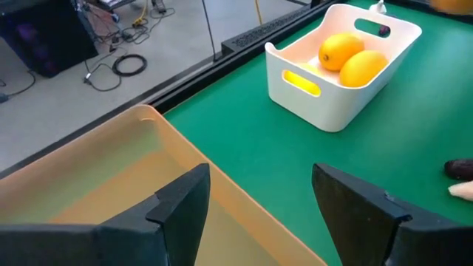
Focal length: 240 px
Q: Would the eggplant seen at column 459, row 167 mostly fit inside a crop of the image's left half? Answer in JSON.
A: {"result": "no"}
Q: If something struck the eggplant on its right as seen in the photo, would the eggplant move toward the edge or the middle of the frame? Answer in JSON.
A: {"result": "the middle"}
